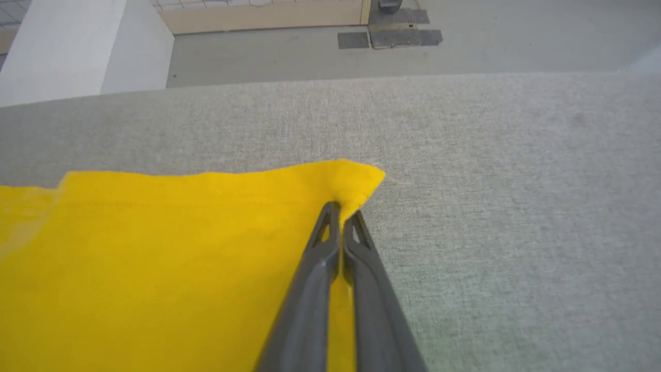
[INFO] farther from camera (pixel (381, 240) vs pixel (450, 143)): pixel (450, 143)
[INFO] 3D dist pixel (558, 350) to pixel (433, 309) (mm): 59
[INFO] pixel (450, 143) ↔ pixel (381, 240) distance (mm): 74
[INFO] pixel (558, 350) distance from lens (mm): 109
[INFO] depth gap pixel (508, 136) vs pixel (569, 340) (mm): 46
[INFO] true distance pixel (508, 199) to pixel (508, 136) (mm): 45
